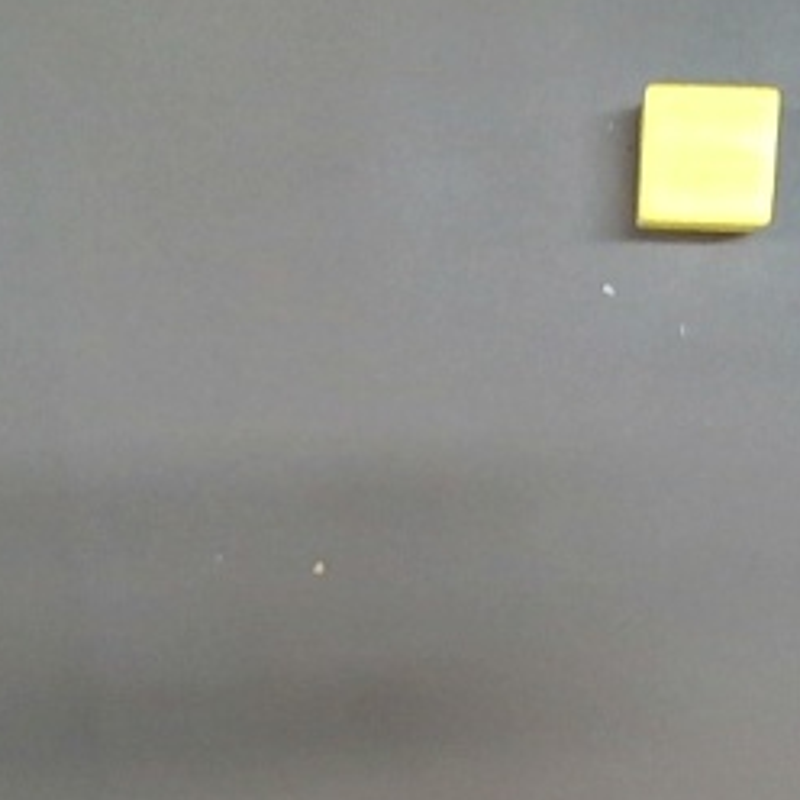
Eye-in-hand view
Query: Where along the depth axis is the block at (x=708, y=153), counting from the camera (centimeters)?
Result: 46 cm
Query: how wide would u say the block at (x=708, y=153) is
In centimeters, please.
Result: 5 cm
